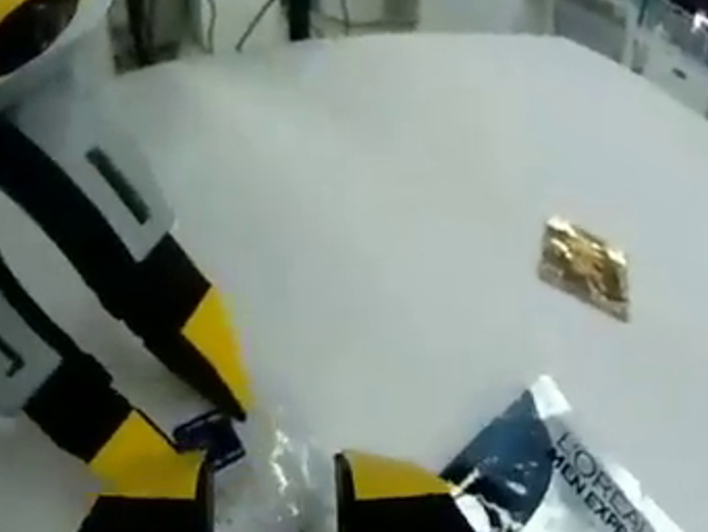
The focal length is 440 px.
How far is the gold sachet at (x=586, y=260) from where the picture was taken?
About 248 mm from the camera.
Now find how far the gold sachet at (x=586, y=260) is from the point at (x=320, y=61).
approx 342 mm
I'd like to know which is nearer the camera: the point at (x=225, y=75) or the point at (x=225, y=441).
Going with the point at (x=225, y=441).
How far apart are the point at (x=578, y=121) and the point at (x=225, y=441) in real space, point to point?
It's about 475 mm.
